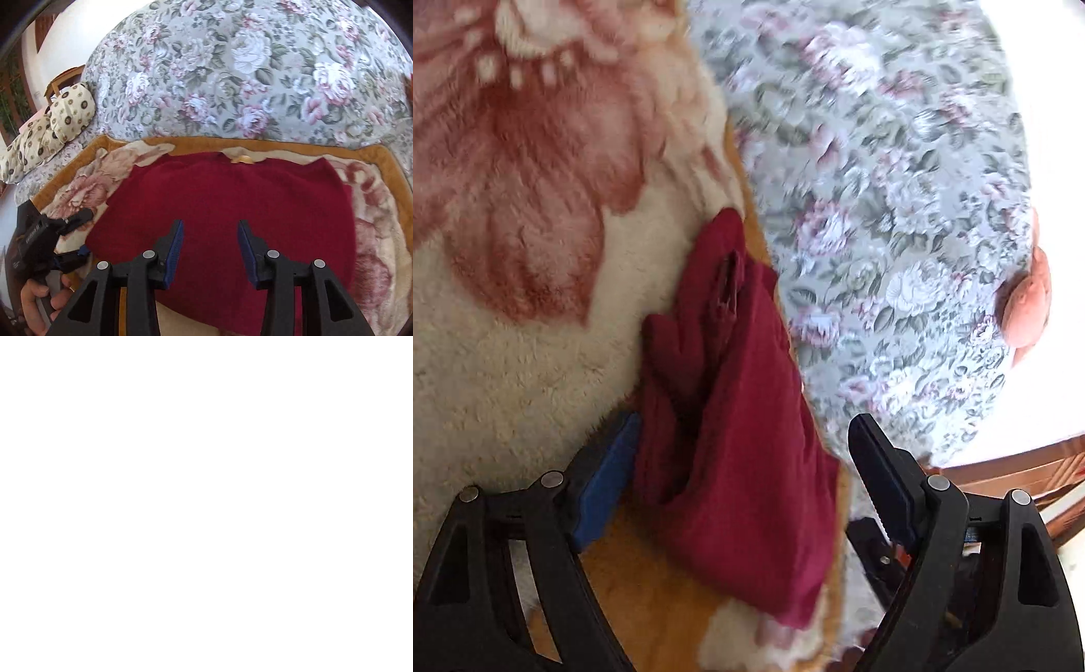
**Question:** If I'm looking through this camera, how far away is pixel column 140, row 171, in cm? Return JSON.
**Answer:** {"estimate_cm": 31}

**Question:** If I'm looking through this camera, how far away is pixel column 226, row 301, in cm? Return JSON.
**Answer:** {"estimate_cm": 13}

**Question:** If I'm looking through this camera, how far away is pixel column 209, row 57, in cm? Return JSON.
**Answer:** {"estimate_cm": 33}

